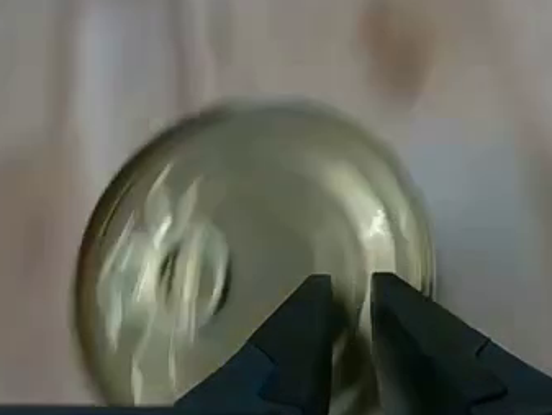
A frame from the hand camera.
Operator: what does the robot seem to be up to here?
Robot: the gripper seems to be reaching toward something on the surface below, maybe to pick it up.
Operator: How far back from the lens is the spot at column 528, row 268, in cm?
Robot: I'd estimate 12.7cm.
Operator: What's the distance to the tin at pixel column 256, row 263 from the camera position, in cm?
Robot: It's roughly 12.2cm from the lens.
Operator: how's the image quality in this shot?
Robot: it's pretty blurry, with soft light and a few bright reflections.
Operator: What is the direct line distance between the spot at column 144, row 246 and the tin at pixel column 256, row 263, in cm?
Robot: roughly 2.7cm
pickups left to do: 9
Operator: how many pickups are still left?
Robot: 9 pickups
Operator: Range to the spot at column 380, row 248, in cm?
Robot: Around 11.7cm.
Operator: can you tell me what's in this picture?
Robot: a round, shiny gold-coloured metal object sits on a pale wood-look surface, with dark gripper fingers in front of it.
